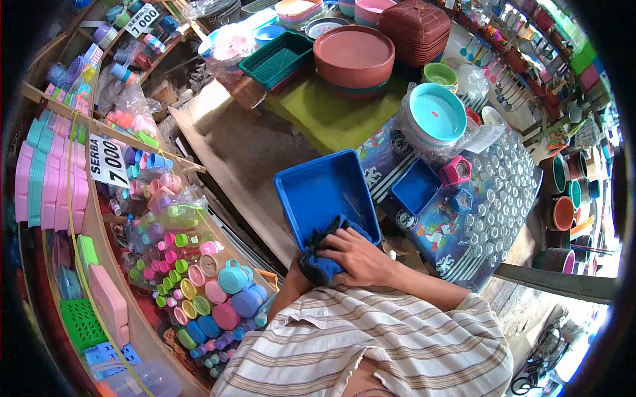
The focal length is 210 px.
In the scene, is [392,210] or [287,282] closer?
[287,282]

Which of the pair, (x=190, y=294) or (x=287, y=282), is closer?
(x=287, y=282)

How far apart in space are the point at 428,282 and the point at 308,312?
0.249 m

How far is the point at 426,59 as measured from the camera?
852 millimetres

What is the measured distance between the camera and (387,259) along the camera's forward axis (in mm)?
361

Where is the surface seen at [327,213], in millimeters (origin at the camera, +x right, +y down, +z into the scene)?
(21, 41, 413)

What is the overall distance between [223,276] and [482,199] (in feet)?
4.416

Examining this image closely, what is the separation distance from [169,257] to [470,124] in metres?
1.560

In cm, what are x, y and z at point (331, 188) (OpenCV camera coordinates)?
(3.0, -0.9, 41.5)

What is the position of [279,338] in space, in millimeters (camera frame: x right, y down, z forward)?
(-63, 247, 277)

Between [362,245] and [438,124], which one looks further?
[438,124]

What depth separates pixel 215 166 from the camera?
1.472 metres

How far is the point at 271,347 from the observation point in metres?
0.253

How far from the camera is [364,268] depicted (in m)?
0.353

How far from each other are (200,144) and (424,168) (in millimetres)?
1676

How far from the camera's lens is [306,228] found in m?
0.399

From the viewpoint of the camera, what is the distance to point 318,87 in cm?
106.0

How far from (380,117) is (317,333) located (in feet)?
3.329

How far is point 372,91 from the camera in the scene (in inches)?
40.11

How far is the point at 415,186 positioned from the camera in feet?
2.885

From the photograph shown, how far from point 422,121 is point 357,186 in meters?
0.586

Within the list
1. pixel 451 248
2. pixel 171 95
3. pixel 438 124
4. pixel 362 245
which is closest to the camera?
pixel 362 245

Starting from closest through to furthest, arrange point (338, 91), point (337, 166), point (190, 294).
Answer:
point (337, 166), point (190, 294), point (338, 91)
